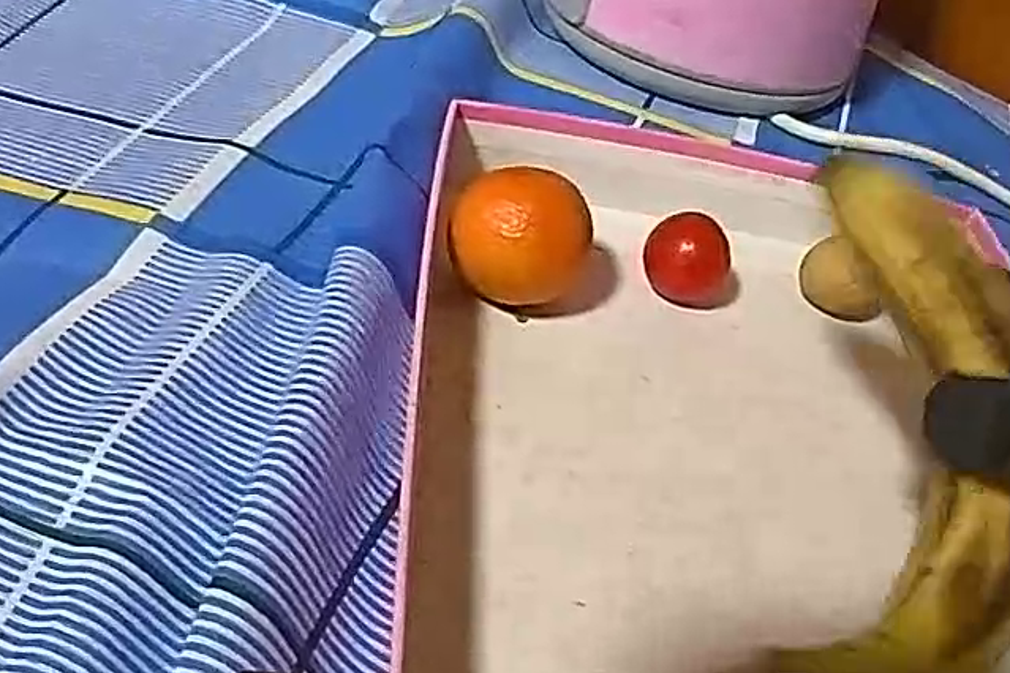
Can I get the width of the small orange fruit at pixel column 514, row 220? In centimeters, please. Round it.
4 cm
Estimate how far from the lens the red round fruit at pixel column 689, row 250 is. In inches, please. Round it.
11 in
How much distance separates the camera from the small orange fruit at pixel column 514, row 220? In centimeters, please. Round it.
24 cm
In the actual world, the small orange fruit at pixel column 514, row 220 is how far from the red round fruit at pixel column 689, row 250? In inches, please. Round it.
2 in
